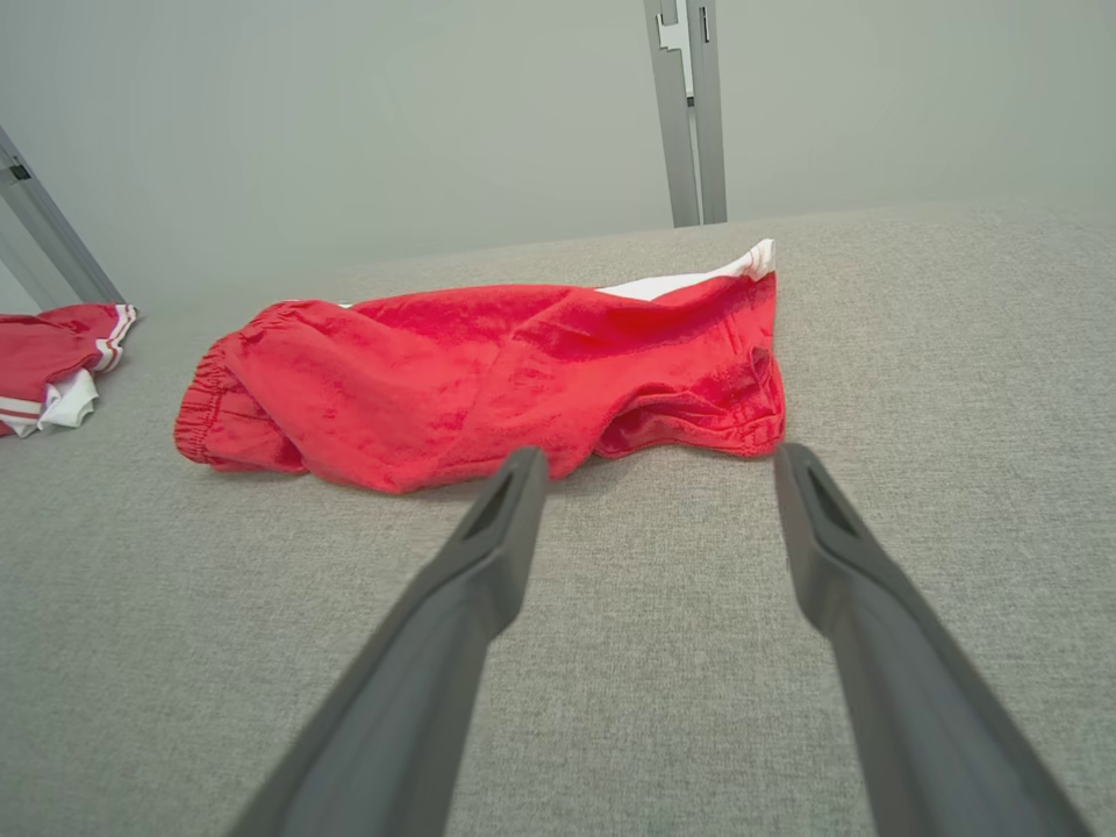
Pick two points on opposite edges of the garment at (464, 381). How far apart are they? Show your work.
True span ≈ 30.4 cm
Opposite edges: (179, 414), (774, 347)
Span in the image = √((774 - 179)² + (414 - 347)²) = 599 px
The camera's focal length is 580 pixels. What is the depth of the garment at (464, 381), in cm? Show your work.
Depth = focal length × true span / span in the image = 580 × 30.4 / 599 = 29.4 cm
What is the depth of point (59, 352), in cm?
41.1
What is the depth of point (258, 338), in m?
0.301
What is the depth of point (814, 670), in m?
0.187
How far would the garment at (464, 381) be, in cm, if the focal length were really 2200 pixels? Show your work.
Depth = focal length × true span / span in the image = 2200 × 30.4 / 599 = 111.7 cm
